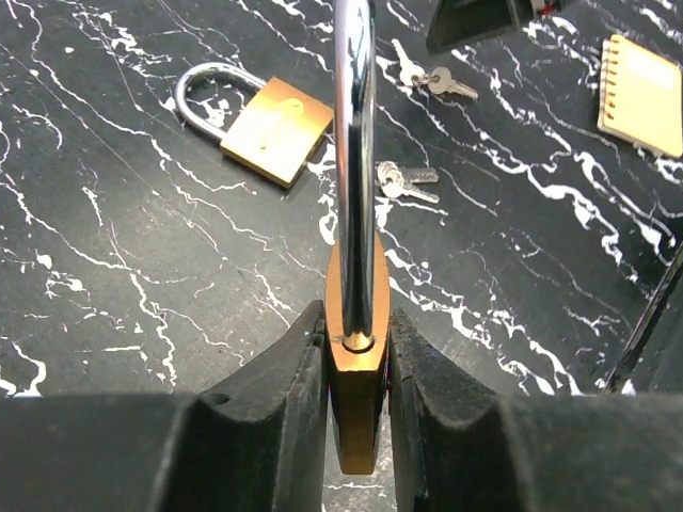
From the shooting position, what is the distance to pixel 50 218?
0.27 m

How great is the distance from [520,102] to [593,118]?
0.07 metres

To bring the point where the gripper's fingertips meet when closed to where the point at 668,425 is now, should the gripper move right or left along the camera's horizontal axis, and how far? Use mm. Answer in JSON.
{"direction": "right", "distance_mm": 18}

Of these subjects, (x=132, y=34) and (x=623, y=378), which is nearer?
(x=623, y=378)

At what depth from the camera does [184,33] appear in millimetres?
333

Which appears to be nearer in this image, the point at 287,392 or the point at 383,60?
the point at 287,392

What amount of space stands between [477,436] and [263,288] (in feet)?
0.80

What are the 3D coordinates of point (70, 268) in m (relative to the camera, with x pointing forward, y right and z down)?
(0.263, -0.150, 0.007)

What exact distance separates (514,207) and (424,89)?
0.12 meters

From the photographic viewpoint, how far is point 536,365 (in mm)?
295

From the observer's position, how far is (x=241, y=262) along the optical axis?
0.28m

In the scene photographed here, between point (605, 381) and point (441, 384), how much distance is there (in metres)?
0.28

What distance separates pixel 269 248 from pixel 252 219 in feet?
0.07

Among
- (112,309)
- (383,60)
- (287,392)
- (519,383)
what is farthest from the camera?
(383,60)

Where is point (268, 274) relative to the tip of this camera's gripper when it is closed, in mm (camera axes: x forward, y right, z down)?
(134, -50, -8)

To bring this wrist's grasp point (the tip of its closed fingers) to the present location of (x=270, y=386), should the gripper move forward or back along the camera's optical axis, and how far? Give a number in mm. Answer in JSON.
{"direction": "back", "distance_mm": 66}

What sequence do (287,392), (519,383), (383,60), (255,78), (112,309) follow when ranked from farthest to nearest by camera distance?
(383,60), (255,78), (519,383), (112,309), (287,392)

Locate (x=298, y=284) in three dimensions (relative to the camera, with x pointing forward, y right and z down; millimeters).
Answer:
(284, -26, 17)

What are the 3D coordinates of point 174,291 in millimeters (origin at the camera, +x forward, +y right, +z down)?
(269, -95, 21)

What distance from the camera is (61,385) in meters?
0.24

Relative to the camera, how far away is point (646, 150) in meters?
0.38

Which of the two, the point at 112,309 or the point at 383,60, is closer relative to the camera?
the point at 112,309

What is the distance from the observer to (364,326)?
9.9 cm

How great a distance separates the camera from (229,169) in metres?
0.30

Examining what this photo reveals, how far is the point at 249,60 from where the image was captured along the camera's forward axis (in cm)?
33.6

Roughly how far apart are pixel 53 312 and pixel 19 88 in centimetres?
14.8

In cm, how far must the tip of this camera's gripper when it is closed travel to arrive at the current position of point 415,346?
4.5
